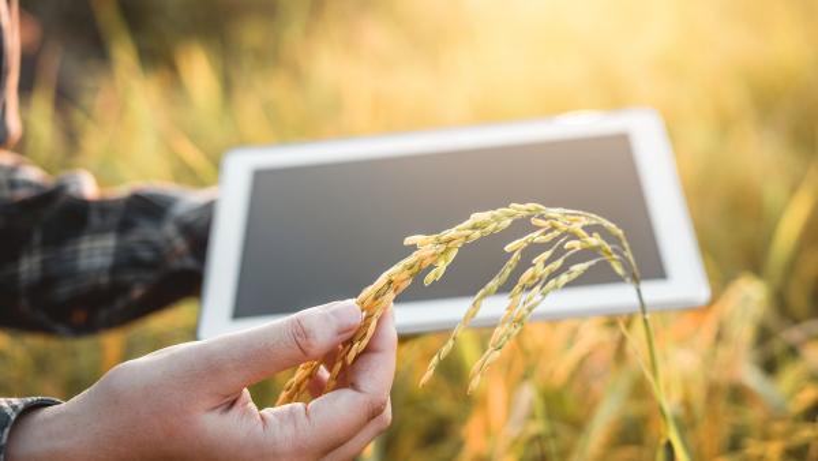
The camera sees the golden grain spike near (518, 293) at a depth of 15.7 in.
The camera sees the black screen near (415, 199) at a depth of 22.4 in.
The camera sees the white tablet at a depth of 22.5 in.
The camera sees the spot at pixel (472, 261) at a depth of 21.1 in.
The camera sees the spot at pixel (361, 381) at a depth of 16.9 in.
